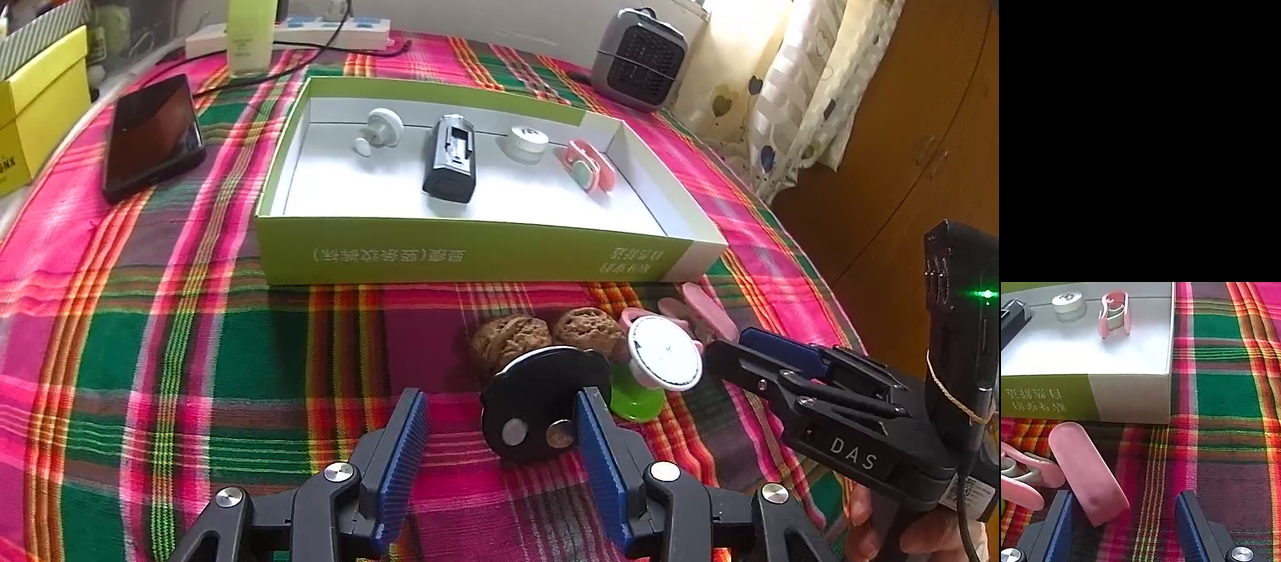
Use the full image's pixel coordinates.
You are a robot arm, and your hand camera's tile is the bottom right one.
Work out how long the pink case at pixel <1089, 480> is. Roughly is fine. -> 5 centimetres
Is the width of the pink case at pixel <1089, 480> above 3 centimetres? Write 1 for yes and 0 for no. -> 0
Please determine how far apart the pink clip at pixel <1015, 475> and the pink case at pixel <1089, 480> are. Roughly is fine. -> 4 centimetres
